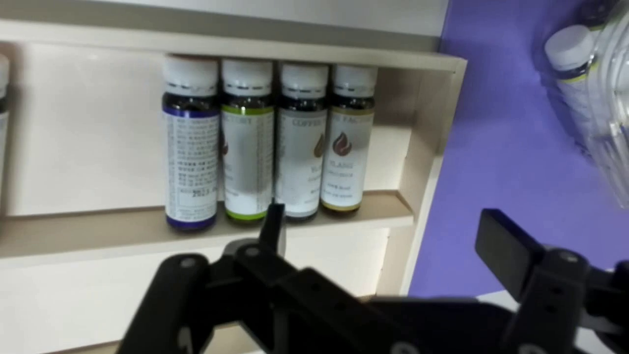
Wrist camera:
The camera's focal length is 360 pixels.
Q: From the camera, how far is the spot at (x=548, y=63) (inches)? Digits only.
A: 8.6
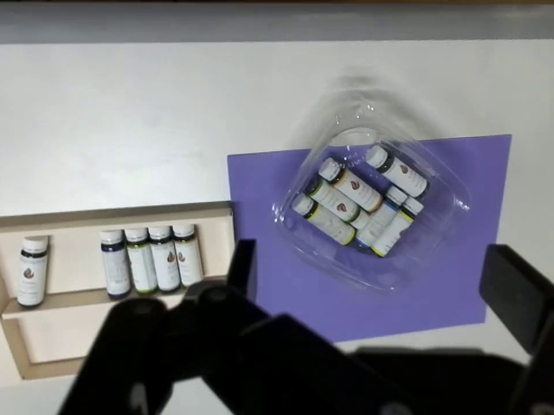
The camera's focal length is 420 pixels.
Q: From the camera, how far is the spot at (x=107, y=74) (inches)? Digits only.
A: 16.4
